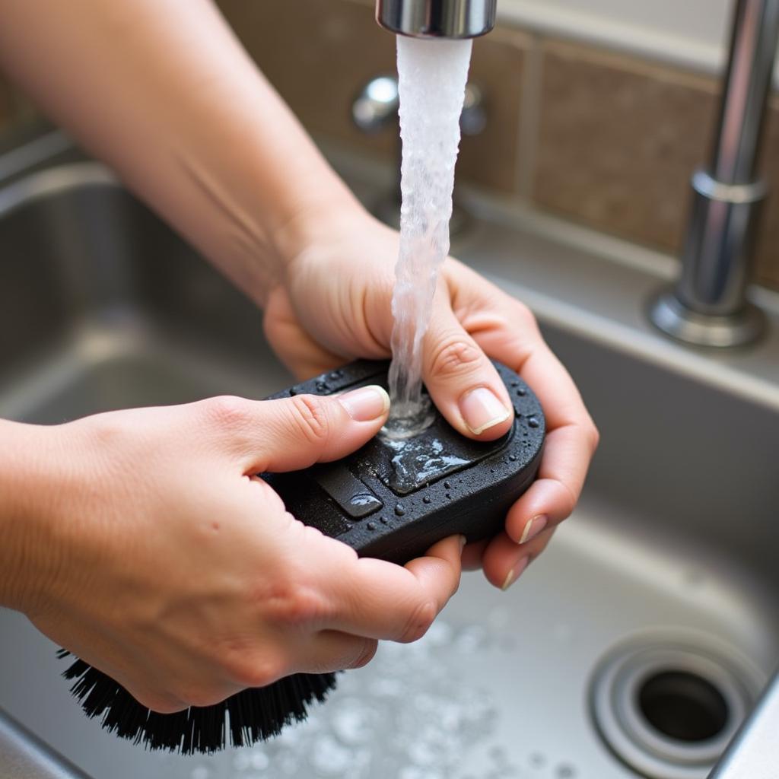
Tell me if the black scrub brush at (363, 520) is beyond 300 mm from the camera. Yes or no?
yes

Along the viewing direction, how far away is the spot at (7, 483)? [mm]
roughly 396 mm

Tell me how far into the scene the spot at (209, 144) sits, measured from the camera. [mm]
roughly 536 mm

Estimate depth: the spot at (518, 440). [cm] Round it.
roughly 45 cm

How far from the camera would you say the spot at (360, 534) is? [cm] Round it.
roughly 41 cm

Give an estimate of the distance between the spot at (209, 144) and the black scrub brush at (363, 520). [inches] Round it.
roughly 7 in

